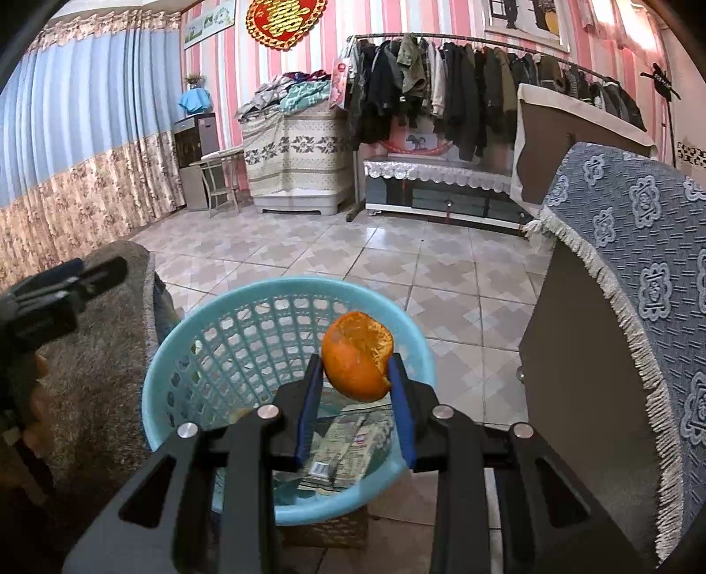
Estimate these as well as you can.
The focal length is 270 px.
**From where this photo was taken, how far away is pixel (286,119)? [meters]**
roughly 1.584 meters

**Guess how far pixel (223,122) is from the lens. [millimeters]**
roughly 2178 millimeters

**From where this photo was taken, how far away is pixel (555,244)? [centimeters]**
roughly 52.6 centimeters

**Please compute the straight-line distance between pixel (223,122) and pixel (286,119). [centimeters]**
roughly 119.2 centimeters

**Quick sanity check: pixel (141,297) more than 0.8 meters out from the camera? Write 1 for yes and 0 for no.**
0

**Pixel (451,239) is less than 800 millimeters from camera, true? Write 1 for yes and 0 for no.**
0

